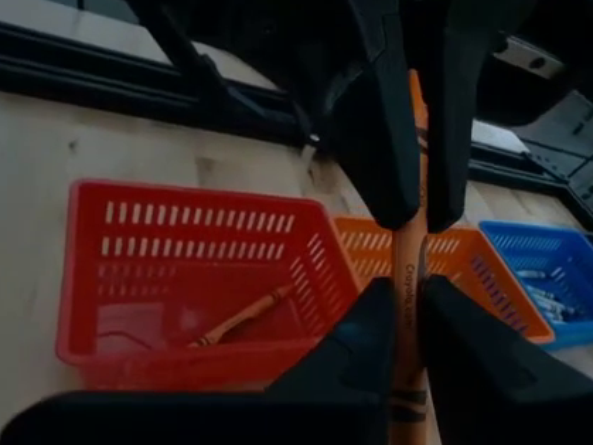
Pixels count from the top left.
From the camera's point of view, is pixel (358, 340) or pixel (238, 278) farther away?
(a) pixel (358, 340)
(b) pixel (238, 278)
(b)
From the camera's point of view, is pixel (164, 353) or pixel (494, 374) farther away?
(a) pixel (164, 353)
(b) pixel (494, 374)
(a)
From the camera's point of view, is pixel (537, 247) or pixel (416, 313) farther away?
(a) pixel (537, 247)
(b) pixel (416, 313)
(a)
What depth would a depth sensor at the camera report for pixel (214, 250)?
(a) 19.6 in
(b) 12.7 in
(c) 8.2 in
(b)
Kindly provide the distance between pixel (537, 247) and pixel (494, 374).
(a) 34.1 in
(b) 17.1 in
(b)
